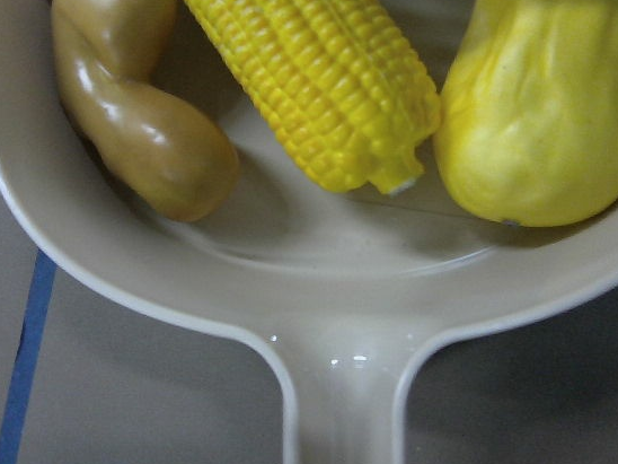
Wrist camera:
the spot at pixel 396,330 ↔ the dustpan handle at 345,399 distance:
25 mm
the spot at pixel 167,97 depth from viewpoint:
178 mm
the dustpan handle at 345,399 camera range:
145 mm
the spot at pixel 388,286 vs the spot at pixel 396,330 closest:
the spot at pixel 396,330
the spot at pixel 372,306 camera range:
170 mm
the spot at pixel 114,149 or the spot at pixel 187,453 farther away:
the spot at pixel 187,453
the spot at pixel 388,286 distance from the spot at pixel 130,164:
97 mm
distance camera to the spot at pixel 130,164:
175 mm
